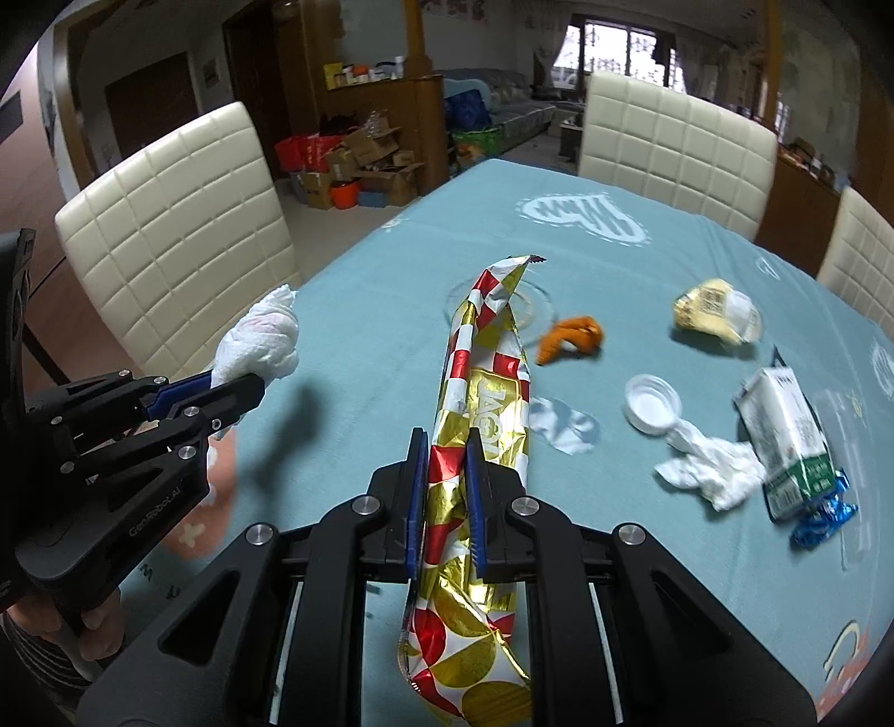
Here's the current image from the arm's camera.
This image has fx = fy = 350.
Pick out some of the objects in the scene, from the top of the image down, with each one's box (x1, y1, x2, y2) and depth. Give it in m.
cardboard box: [343, 128, 399, 166]; 1.886 m
cardboard box: [324, 147, 358, 182]; 1.971 m
cardboard box: [392, 150, 415, 167]; 1.972 m
cardboard box: [357, 163, 422, 206]; 2.026 m
cardboard box: [301, 172, 333, 210]; 2.121 m
clear plastic piece: [444, 269, 558, 350]; 0.264 m
crumpled yellow wrapper: [673, 278, 762, 345]; 0.215 m
white plastic bottle cap: [624, 375, 682, 436]; 0.195 m

